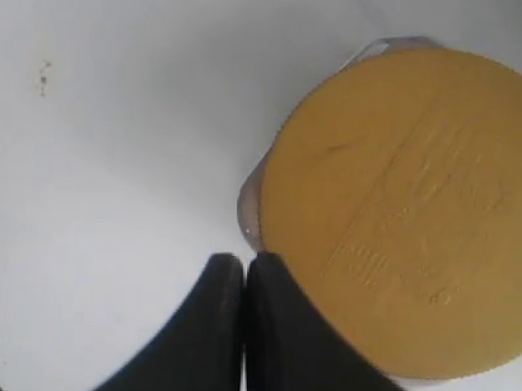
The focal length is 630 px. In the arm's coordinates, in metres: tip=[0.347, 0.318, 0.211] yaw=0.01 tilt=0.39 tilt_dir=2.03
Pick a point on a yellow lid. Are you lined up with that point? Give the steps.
Yellow lid: at (427, 212)
Spot straight below the gripper: (303, 217)
Gap right in the picture: about 0.043 m
Gap up in the picture: about 0.020 m
Picture right, in the arm's axes = (cos(yaw), sin(yaw)) = (cos(0.01), sin(0.01)) = (1.000, 0.010)
Picture up, in the arm's axes = (-sin(yaw), cos(yaw)) = (-0.010, 1.000)
Move = gap right * picture right + gap up * picture up = 0.043 * (1.000, 0.010) + 0.020 * (-0.010, 1.000) = (0.043, 0.020) m
Target = tip + move = (0.347, 0.318) + (0.043, 0.020) = (0.390, 0.338) m
Distance to move = sqrt(0.043^2 + 0.020^2) = 0.047 m
Lined up (within 0.02 m)? 0.047 >= 0.02, so no
